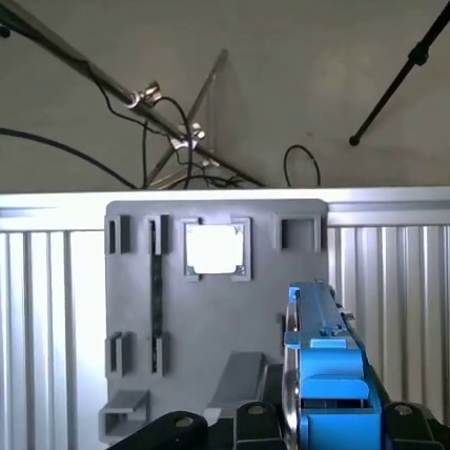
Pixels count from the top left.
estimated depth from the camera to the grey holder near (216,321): 387 mm.
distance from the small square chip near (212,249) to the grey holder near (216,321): 69 mm.
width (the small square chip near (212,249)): 51 mm.
